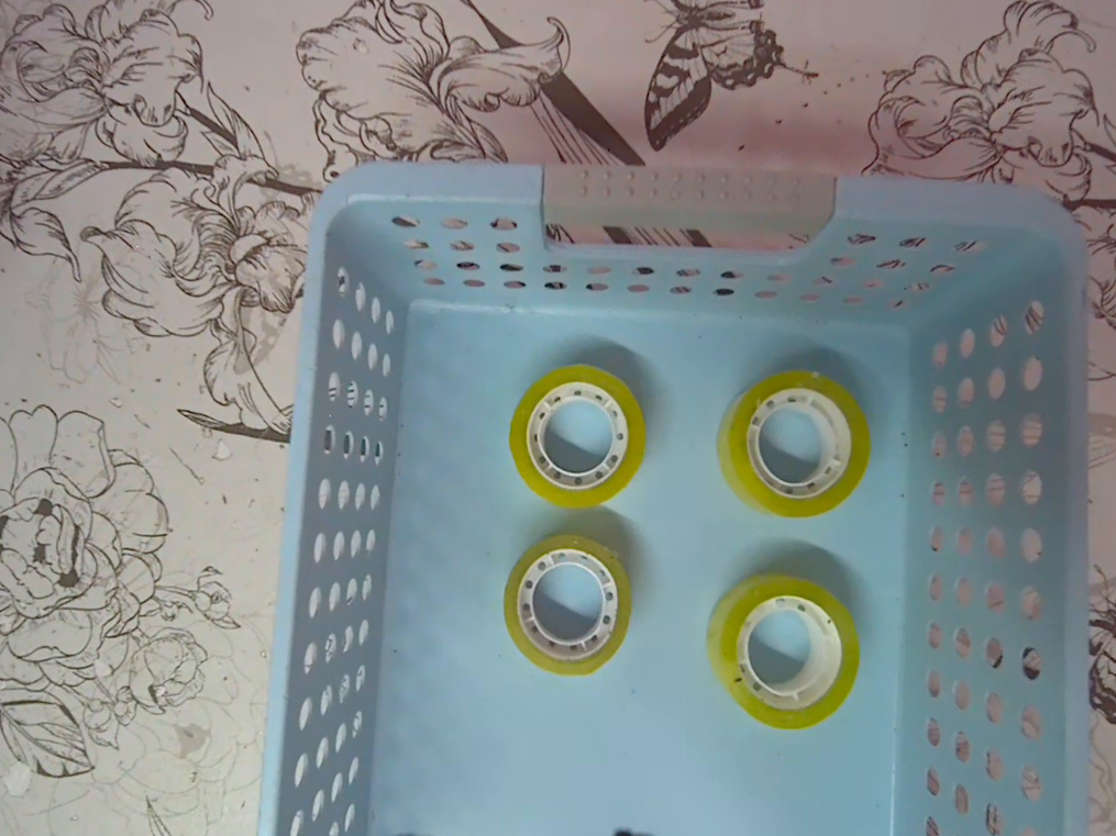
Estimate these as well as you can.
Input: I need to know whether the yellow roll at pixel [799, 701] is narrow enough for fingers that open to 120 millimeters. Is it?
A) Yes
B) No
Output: A
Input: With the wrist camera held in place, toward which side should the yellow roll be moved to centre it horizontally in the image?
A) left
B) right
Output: A
